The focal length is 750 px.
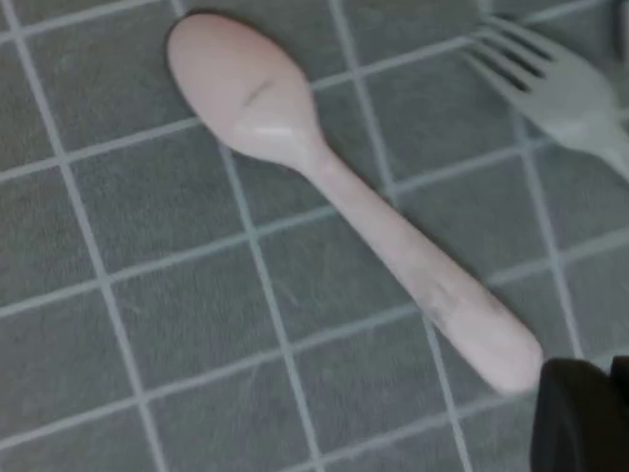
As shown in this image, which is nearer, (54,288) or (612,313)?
(54,288)

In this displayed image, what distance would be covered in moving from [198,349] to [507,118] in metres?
0.136

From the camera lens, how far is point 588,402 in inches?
3.79

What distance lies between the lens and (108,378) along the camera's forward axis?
252 mm

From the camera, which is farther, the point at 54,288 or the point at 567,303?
the point at 567,303

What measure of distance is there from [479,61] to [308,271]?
3.78 inches

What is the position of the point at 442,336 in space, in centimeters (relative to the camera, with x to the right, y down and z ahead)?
(4.6, 3.6, 27.3)

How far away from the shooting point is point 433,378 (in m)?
0.273

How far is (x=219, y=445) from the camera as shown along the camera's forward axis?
260 mm

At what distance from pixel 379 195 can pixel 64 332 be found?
116mm

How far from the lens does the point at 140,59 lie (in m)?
0.249

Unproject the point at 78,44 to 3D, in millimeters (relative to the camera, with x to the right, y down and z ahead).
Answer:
(-77, -62, 246)

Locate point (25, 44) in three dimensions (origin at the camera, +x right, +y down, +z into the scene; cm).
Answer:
(-9.3, -6.2, 24.3)

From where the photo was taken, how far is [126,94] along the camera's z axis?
0.817ft

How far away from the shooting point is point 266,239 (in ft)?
0.850

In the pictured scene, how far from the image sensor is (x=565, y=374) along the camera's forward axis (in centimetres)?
10.6

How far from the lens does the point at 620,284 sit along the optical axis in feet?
0.933

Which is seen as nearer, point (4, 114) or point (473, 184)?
point (4, 114)

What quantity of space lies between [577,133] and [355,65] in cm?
8.5

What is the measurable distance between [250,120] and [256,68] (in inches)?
0.70

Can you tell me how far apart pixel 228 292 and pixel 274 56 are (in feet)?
0.266
